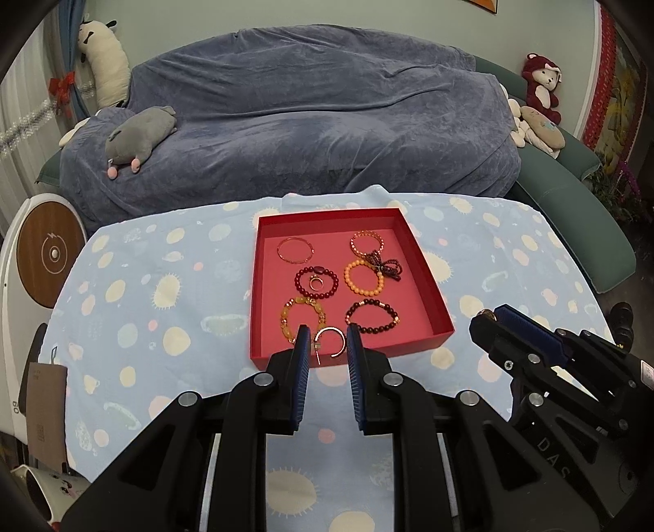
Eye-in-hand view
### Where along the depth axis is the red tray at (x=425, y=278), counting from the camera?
about 0.342 m

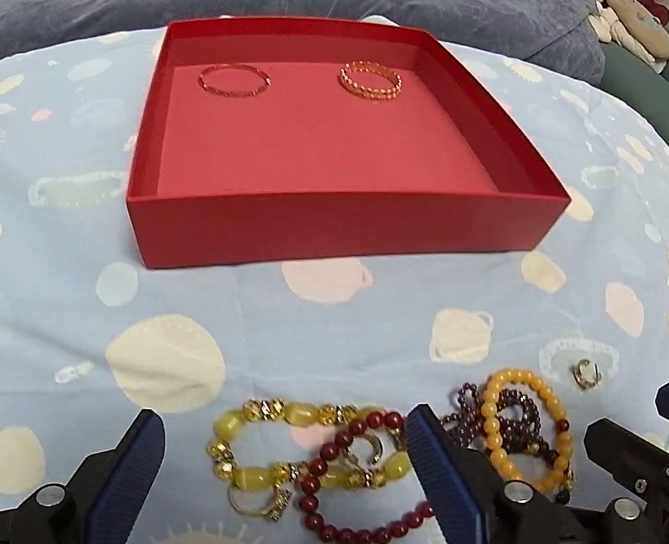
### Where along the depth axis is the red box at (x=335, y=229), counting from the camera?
about 0.197 m

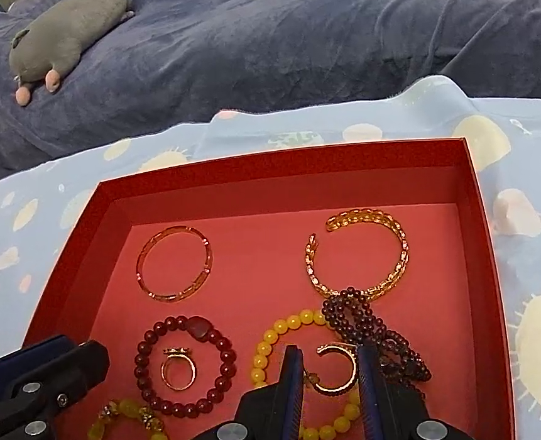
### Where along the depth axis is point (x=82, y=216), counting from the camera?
about 0.243 m

